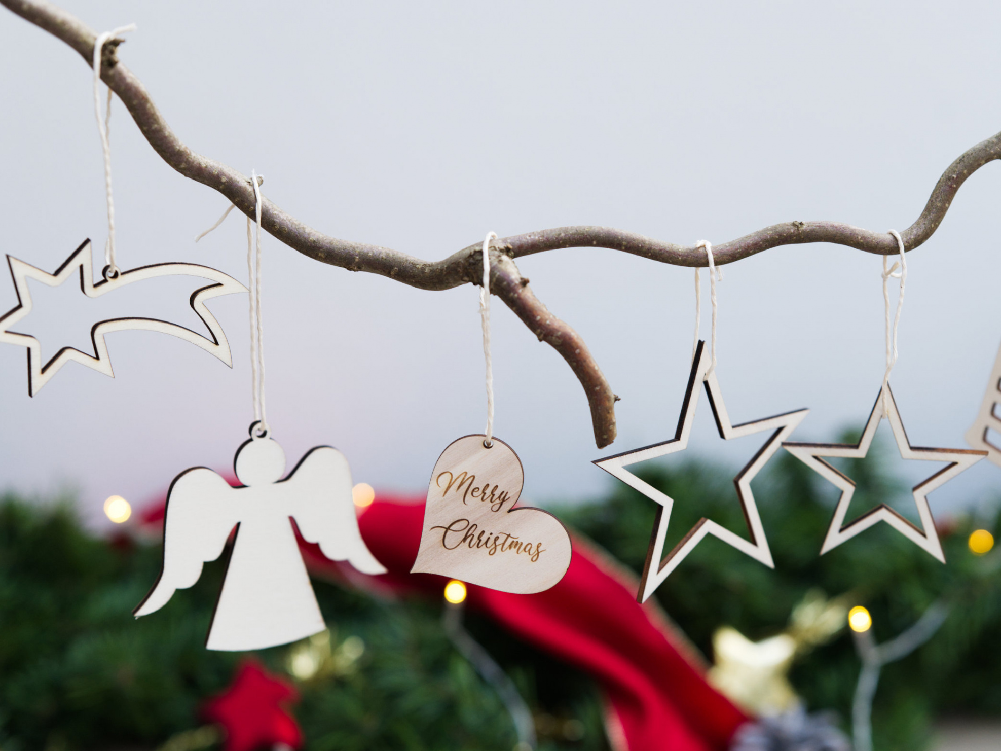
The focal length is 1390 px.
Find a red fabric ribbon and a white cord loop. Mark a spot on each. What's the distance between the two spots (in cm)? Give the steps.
Red fabric ribbon: pixel (589, 642), depth ≈ 68.4 cm
White cord loop: pixel (256, 312), depth ≈ 41.8 cm
Offset in the image plane ≈ 17.7 cm
Depth offset = 68.4 − 41.8 = 26.6 cm
Distance = √(offset in the image plane² + depth offset²) = √(17.7² + 26.6²) = 32.0 cm
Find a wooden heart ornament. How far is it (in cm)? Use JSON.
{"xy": [488, 523], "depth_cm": 42.3}
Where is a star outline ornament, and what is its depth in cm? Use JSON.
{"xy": [113, 323], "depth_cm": 40.9}
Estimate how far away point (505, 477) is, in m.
0.42
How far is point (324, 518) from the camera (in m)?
0.42
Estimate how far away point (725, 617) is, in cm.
71.9
